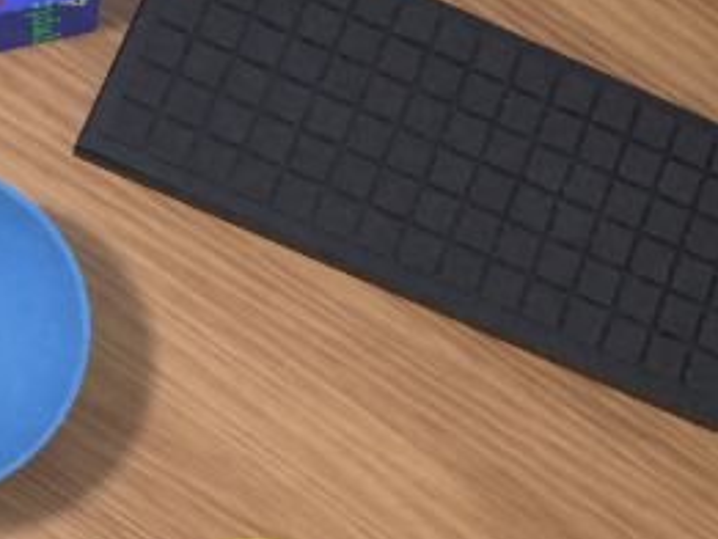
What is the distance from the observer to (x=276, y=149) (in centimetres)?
60.7

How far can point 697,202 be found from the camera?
0.645m

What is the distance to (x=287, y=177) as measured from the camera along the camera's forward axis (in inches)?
23.81

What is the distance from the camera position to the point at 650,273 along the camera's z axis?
630 mm

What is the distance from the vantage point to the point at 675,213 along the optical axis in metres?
0.639

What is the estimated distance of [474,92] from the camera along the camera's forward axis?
0.632m

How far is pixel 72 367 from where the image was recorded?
1.792ft

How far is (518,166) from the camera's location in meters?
0.628

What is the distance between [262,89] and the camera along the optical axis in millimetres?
611
